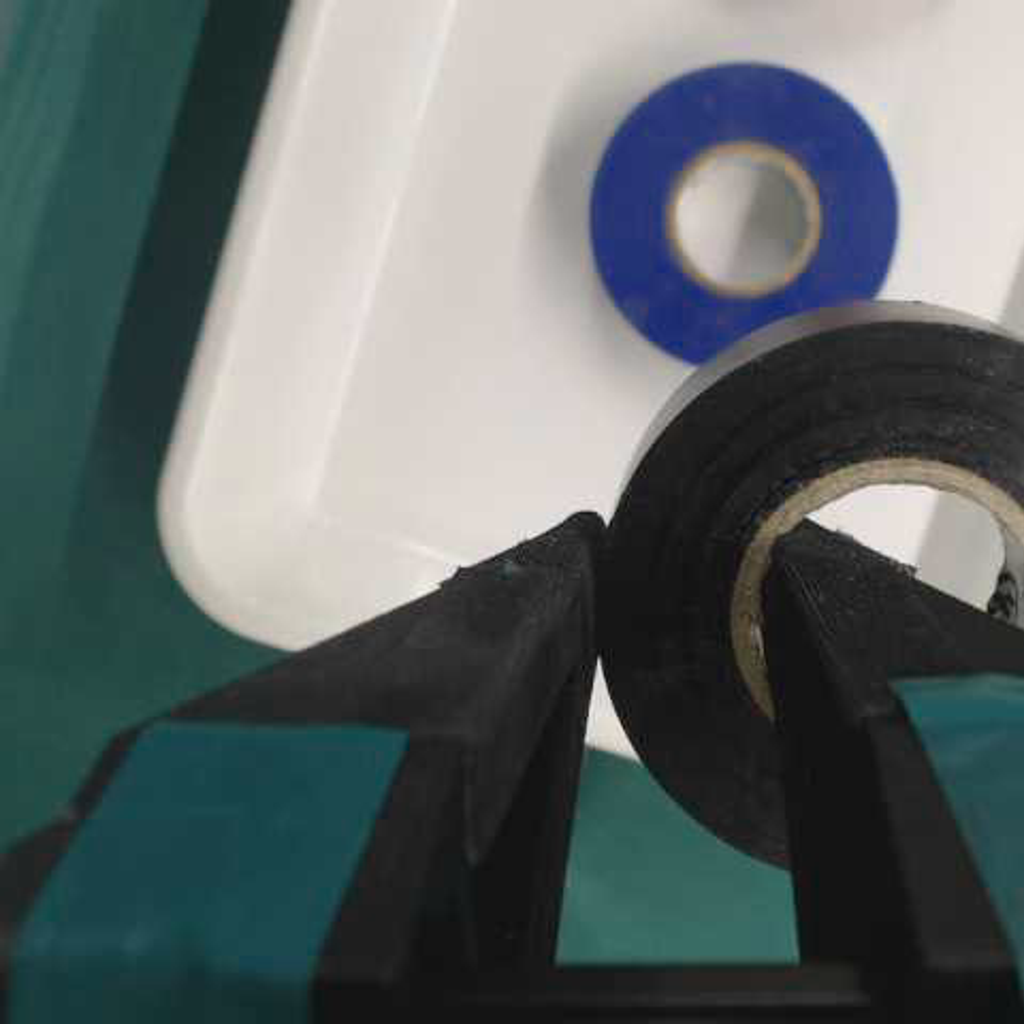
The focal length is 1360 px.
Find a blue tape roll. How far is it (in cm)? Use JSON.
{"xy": [779, 107], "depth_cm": 32.3}
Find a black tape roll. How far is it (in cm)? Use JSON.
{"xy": [833, 404], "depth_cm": 14.2}
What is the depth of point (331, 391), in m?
0.354
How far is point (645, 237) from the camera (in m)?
0.329
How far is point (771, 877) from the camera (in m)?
0.370
